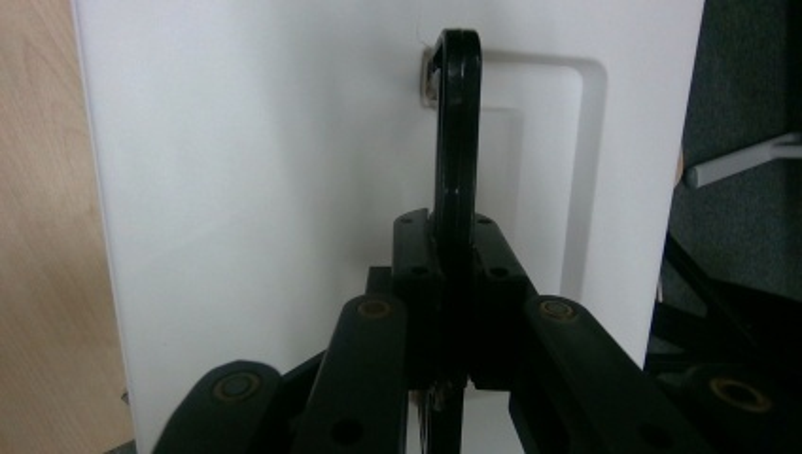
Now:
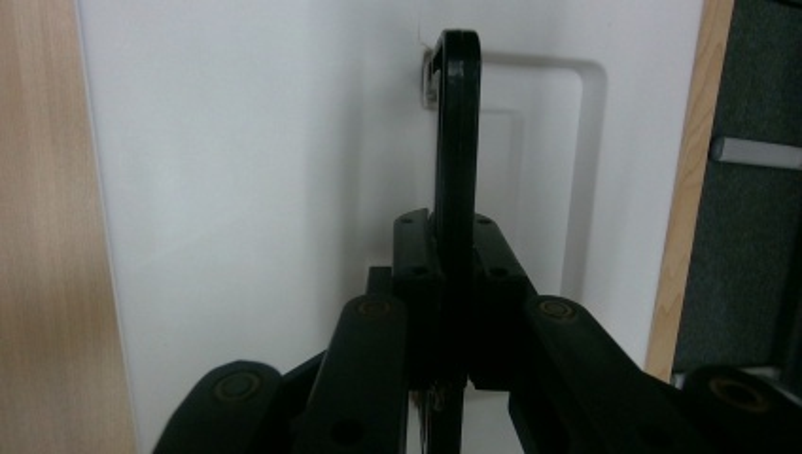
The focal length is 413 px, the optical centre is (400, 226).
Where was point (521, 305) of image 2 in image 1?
on the gripper
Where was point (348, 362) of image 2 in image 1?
on the gripper
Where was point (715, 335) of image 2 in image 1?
[726, 117]
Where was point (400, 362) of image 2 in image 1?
on the gripper
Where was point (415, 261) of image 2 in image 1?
on the gripper
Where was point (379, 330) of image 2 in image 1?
on the gripper
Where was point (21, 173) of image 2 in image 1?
out of view
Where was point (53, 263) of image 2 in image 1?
out of view
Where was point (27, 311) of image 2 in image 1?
out of view
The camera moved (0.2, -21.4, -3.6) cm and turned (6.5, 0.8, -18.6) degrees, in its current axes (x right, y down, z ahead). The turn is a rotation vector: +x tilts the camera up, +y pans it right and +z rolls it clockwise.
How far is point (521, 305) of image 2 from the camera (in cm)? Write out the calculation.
Same point in image 1: it moves with the camera, so can't triangulate
Depth ≈ 7.8 cm
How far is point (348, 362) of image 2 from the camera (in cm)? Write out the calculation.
Same point in image 1: it moves with the camera, so can't triangulate
Depth ≈ 6.1 cm
